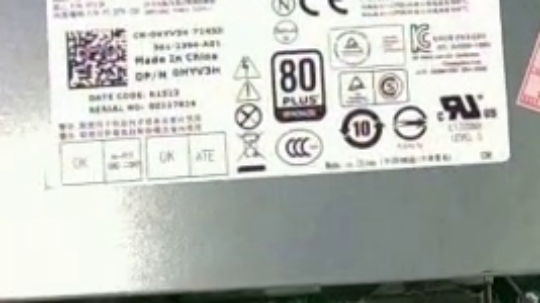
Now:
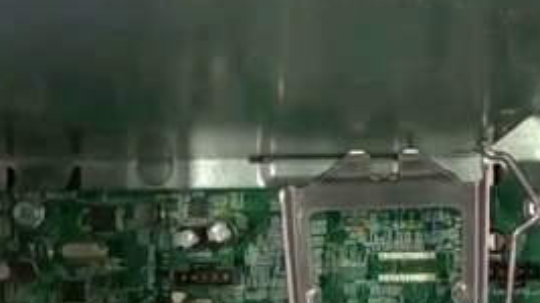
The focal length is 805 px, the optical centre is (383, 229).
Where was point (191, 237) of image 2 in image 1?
out of view
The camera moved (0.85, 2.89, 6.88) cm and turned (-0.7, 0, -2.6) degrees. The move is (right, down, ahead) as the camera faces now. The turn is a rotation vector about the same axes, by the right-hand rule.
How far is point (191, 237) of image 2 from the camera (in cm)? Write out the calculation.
Match in image 1: out of view, so can't triangulate
Depth by eye ≈ 20.3 cm
